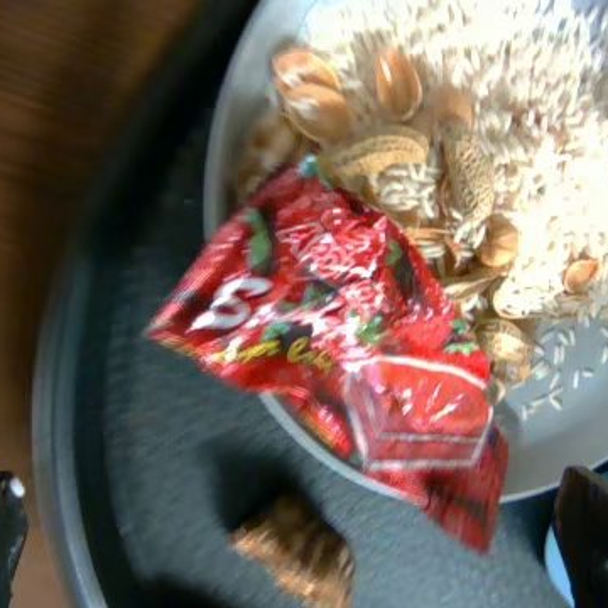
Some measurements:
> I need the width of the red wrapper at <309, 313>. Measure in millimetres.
Approximately 55 mm
